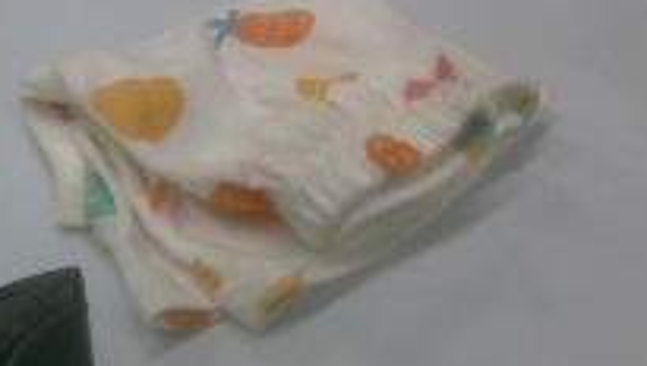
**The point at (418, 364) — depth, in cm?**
approximately 18.4 centimetres

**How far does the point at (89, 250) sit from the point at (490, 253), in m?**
approximately 0.125 metres

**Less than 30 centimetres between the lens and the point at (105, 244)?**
yes

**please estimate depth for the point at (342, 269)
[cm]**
approximately 20.1 centimetres

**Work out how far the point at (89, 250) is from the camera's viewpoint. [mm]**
approximately 210 millimetres

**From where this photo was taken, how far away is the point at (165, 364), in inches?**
approximately 7.1 inches

